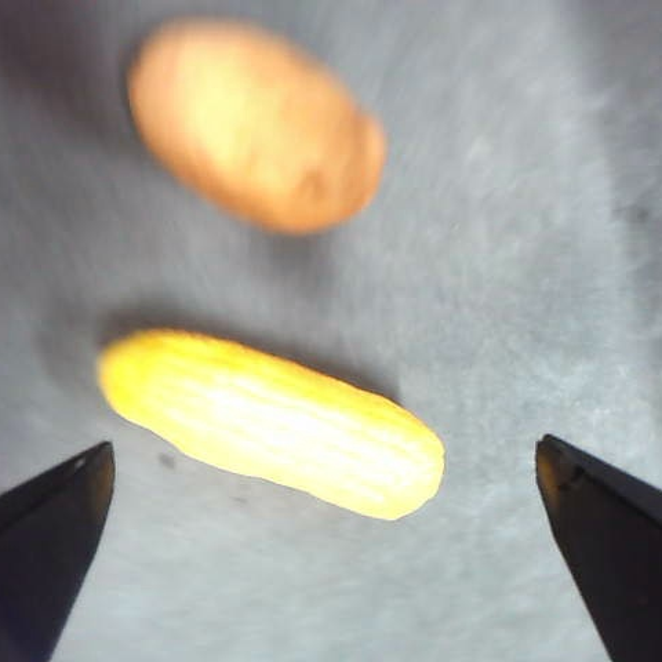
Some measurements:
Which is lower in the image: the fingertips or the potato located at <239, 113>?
The fingertips.
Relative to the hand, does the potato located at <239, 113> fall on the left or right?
left
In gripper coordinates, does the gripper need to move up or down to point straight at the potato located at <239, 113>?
Up.
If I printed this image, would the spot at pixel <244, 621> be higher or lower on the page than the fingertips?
Lower.
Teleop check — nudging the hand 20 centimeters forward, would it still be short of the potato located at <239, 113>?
No.
